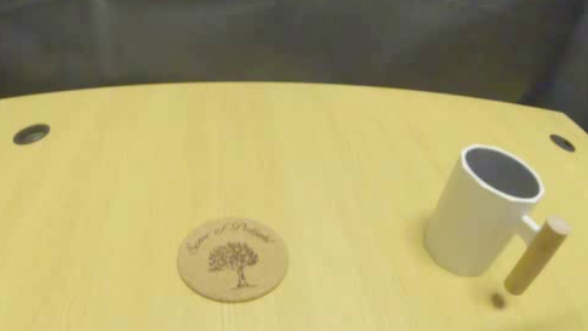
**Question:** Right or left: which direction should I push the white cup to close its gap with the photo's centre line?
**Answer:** left

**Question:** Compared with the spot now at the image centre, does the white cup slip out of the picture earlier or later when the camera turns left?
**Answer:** earlier

